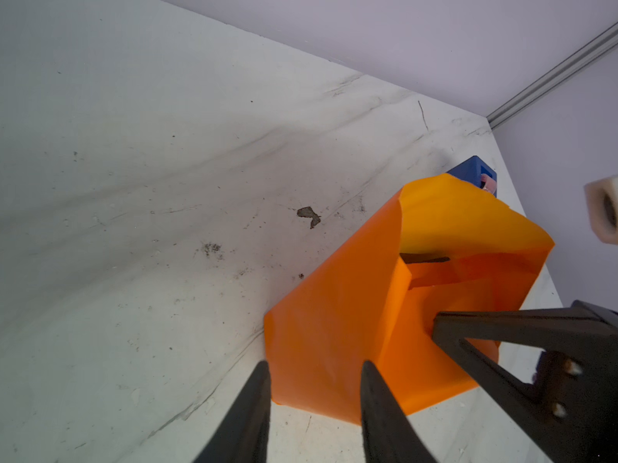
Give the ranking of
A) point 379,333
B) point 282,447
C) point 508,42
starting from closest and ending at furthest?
point 379,333
point 282,447
point 508,42

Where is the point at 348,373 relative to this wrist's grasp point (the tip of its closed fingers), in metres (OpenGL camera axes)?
(0.016, -0.015, -0.033)

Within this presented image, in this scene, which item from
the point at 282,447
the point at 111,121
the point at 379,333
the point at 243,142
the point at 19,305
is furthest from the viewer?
the point at 243,142

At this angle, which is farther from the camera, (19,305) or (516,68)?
(516,68)

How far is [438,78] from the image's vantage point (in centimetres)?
54.6

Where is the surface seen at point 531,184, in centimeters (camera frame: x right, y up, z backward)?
(54.7, 10.8, -61.7)

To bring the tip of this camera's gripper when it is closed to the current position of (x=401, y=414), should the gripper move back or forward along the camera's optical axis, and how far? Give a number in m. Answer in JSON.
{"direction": "back", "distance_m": 0.027}

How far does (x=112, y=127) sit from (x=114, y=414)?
0.772ft

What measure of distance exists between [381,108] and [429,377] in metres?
0.432

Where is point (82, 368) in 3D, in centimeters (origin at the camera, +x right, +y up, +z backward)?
(-16.6, -9.4, -19.9)

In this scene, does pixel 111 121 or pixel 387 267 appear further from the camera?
pixel 111 121

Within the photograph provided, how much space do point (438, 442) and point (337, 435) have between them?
0.142 metres

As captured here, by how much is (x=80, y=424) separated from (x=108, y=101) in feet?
0.863

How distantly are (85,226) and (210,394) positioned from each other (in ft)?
0.557

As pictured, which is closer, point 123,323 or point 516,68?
point 123,323

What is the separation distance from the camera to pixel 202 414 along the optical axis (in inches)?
8.69

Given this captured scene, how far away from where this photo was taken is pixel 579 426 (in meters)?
0.117

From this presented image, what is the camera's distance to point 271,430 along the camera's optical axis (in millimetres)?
237

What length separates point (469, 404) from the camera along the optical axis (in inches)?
13.53

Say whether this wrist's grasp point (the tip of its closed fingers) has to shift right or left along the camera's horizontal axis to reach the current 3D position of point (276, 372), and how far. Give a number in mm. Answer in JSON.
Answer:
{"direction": "left", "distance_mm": 30}

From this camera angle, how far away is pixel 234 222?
284 millimetres

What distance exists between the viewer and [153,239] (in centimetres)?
24.6

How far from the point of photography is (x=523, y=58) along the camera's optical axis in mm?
545

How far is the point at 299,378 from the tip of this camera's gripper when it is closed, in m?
0.094

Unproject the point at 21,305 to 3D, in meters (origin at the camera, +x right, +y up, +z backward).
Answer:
(-0.206, -0.050, -0.196)

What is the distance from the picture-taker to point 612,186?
0.128 m

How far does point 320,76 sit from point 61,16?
0.311m
